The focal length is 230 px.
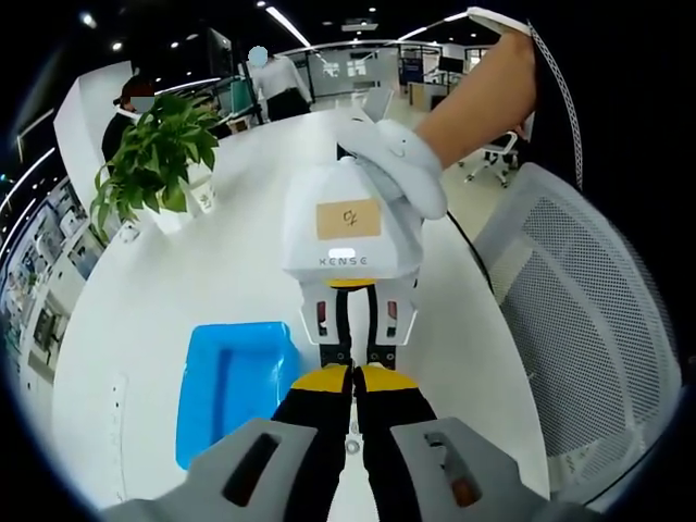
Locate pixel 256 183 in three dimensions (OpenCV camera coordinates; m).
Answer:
(-0.264, -0.219, 0.566)

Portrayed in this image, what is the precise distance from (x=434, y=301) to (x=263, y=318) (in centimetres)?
21.6

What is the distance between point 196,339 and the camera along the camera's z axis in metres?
0.203

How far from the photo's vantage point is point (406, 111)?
3772mm

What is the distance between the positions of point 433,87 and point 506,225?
496.9cm

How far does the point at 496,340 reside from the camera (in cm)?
21.6

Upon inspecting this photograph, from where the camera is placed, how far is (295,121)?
118.0 cm

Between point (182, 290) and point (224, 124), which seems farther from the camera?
point (224, 124)

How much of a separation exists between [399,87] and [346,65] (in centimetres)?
150.4

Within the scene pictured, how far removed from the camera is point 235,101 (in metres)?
1.096

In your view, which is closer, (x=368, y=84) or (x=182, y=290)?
(x=182, y=290)

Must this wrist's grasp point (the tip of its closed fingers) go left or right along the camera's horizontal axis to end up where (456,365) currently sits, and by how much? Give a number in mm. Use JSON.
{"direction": "right", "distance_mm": 106}

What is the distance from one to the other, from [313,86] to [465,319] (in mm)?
6333

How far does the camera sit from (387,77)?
4440 mm

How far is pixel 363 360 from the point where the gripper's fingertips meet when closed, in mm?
120

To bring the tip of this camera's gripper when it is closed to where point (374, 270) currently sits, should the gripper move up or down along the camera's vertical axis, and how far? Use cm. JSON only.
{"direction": "up", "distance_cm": 5.6}

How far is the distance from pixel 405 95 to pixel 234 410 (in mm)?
6328

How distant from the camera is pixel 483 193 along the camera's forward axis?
1793 mm

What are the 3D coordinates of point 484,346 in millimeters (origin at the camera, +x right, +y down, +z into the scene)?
(148, 94, 215)

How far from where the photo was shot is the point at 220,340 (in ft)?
0.744

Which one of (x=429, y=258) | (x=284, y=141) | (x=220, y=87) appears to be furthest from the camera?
(x=220, y=87)

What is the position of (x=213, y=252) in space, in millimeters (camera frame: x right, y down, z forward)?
(-263, -19, 380)

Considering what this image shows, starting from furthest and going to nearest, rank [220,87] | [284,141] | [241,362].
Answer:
[220,87] → [284,141] → [241,362]

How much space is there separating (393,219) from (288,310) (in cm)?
22.5

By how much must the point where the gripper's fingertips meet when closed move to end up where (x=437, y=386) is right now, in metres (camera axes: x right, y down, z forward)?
(0.082, 0.066, 0.080)

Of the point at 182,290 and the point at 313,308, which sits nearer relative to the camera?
the point at 313,308

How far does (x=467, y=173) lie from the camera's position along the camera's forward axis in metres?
2.056
